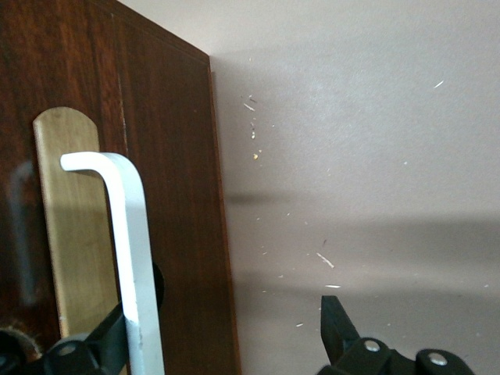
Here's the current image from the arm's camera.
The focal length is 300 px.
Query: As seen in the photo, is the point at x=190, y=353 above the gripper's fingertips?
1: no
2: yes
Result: 1
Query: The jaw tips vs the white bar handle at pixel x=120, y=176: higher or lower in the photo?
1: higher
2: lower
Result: 2
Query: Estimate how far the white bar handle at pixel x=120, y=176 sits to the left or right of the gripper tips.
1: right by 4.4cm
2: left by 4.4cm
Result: 2
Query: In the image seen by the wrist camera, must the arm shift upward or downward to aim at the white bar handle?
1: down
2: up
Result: 2
